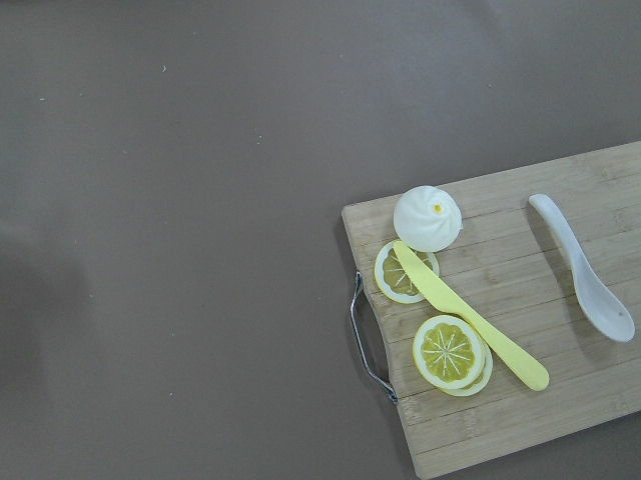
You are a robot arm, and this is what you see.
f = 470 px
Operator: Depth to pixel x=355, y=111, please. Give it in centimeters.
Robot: 46.9cm
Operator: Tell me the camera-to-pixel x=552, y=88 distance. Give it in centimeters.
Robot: 49.4cm
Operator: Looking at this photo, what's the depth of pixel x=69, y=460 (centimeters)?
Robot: 36.2cm
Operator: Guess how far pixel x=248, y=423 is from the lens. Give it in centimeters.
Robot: 38.0cm
